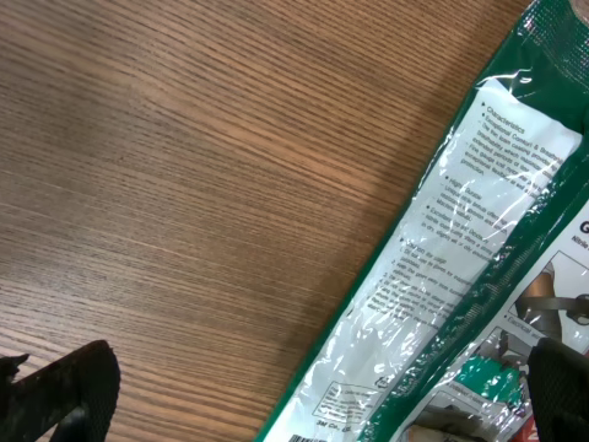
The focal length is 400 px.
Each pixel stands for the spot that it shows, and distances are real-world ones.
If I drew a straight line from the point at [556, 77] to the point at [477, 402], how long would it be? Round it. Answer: 17 centimeters
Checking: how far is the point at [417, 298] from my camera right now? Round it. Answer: 19 centimeters
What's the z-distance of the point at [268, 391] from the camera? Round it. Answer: 22 centimeters
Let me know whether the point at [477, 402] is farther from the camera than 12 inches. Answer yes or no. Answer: No
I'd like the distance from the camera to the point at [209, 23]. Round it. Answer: 16 centimeters
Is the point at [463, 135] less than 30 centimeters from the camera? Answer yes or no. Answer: Yes
